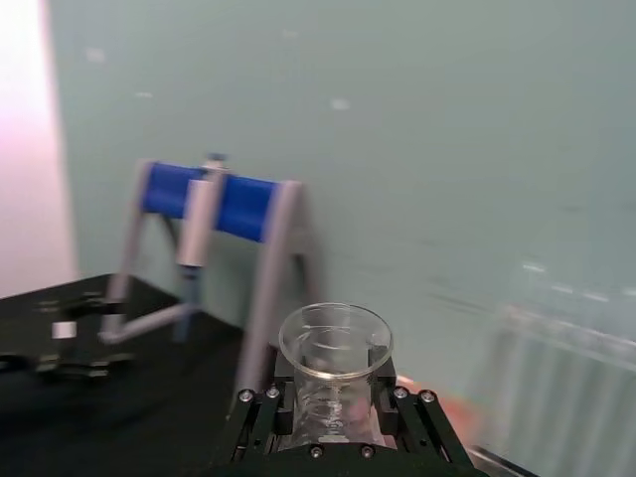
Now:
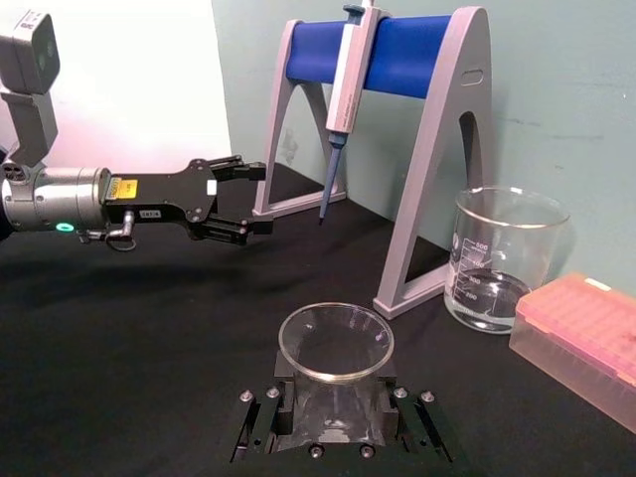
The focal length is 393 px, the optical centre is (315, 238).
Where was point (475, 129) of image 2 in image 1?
[305, 265]
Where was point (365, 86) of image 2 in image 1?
[215, 227]
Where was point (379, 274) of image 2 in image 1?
[235, 389]
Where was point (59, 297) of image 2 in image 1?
out of view
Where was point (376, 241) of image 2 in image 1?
[231, 355]
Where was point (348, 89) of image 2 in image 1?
[201, 231]
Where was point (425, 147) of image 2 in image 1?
[267, 283]
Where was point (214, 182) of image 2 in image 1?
[64, 324]
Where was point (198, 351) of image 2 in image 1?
out of view
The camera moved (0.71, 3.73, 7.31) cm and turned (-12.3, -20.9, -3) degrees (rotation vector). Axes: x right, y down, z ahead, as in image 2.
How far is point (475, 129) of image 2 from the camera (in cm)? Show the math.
In image 1: (305, 265)
Lens distortion: small
With the camera's turn undone = (305, 265) rotated by (12.3, 20.9, 3) degrees = (456, 182)
Parallax in y = 182 − 129 = 53 px
Pixels from centre = 182 − 238 = -56 px
Depth = (focal length × move down − pixels from centre × move ahead) ÷ parallax = (393 × 3.73 − (-56) × 7.31) ÷ 53 = (1465.89 − (-409.36)) ÷ 53 = 1875.25 ÷ 53 = 35.4 cm
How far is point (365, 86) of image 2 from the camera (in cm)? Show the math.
In image 1: (215, 227)
Lens distortion: small
With the camera's turn undone = (215, 227) rotated by (12.3, 20.9, 3) degrees = (363, 140)
Parallax in y = 140 − 86 = 54 px
Pixels from centre = 140 − 238 = -98 px
Depth = (focal length × move down − pixels from centre × move ahead) ÷ parallax = (393 × 3.73 − (-98) × 7.31) ÷ 54 = (1465.89 − (-716.38)) ÷ 54 = 2182.27 ÷ 54 = 40.4 cm
